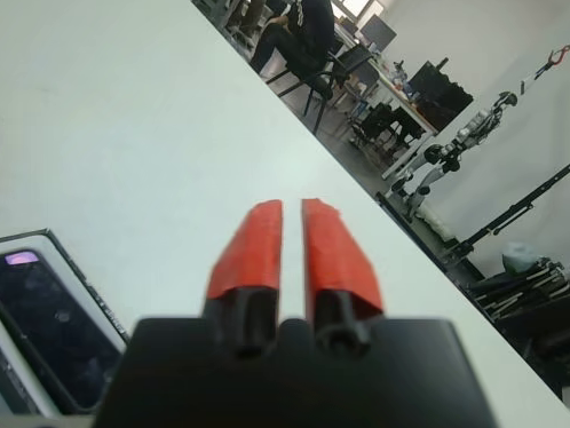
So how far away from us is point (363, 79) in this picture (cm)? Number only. 437.1
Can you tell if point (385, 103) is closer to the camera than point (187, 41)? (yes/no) no
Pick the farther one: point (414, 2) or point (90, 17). point (414, 2)
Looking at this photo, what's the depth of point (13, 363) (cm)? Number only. 13.4
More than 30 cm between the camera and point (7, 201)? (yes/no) no
